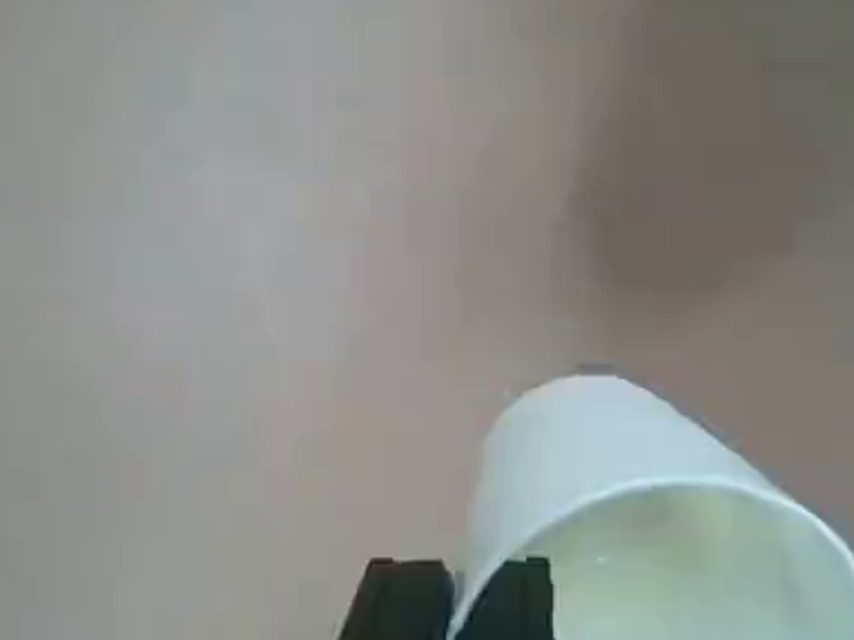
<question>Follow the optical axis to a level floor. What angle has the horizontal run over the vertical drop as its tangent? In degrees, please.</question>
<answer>21</answer>
